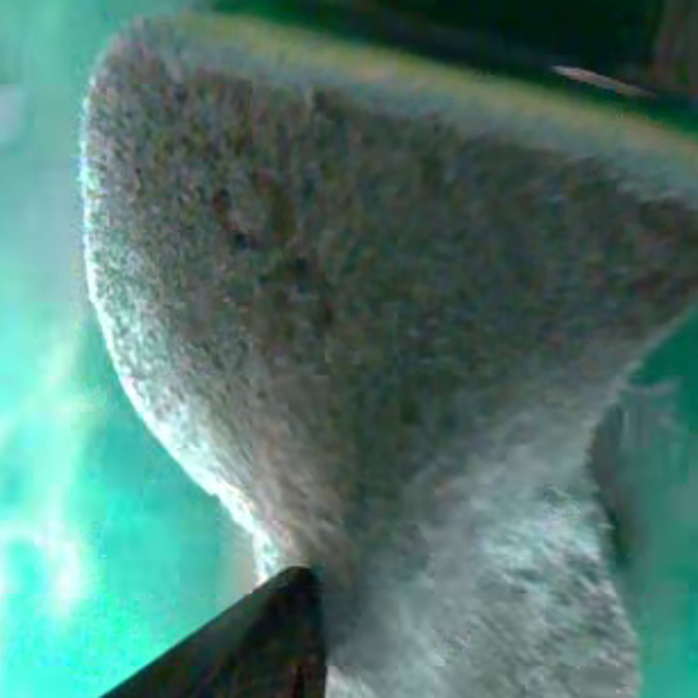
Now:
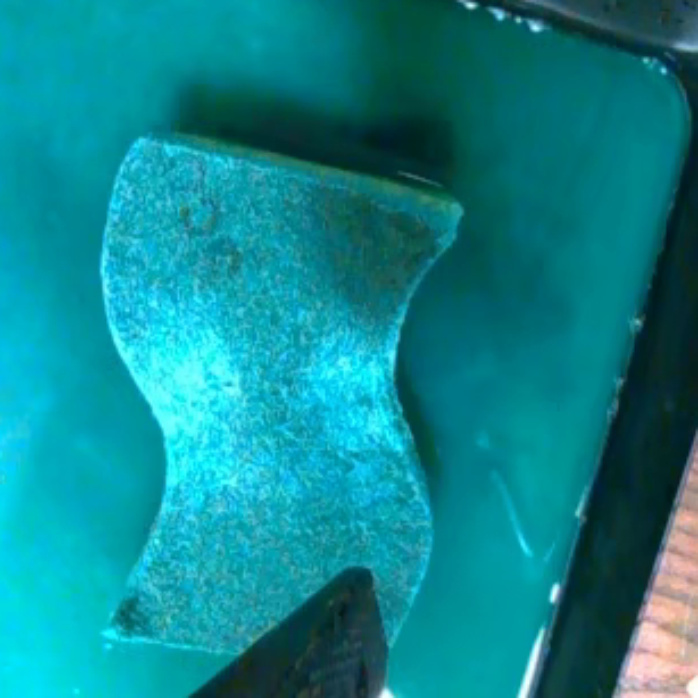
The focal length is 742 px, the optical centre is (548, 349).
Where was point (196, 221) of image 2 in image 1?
[244, 220]
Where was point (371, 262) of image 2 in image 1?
[595, 300]
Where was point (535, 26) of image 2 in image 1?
out of view
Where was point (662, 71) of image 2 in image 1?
out of view
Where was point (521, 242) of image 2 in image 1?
out of view
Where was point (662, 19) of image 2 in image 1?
out of view
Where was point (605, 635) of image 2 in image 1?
out of view
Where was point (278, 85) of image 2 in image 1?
out of view
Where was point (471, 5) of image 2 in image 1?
out of view
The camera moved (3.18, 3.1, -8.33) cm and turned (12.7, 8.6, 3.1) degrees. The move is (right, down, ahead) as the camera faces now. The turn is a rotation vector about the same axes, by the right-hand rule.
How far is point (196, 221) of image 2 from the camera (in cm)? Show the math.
Same point in image 1: (244, 220)
Lens distortion: small
With the camera's turn undone = (244, 220) rotated by (-12.7, -8.6, -3.1) degrees = (106, 403)
Disparity in y = 403 - 221 = 182 px
Pixels from centre = 403 - 349 = 54 px
Depth = (focal length * move down - pixels from centre * move ahead) / disparity = (742 * 3.1 - 54 * (-8.33)) / 182 = (2300.2 - (-449.82)) / 182 = 2750.02 / 182 = 15.1 cm
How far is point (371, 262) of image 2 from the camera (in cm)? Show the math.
Same point in image 1: (595, 300)
Lens distortion: small
With the camera's turn undone = (595, 300) rotated by (-12.7, -8.6, -3.1) degrees = (485, 466)
Disparity in y = 466 - 262 = 204 px
Pixels from centre = 466 - 349 = 117 px
Depth = (focal length * move down - pixels from centre * move ahead) / disparity = (742 * 3.1 - 117 * (-8.33)) / 204 = (2300.2 - (-974.61)) / 204 = 3274.81 / 204 = 16.1 cm
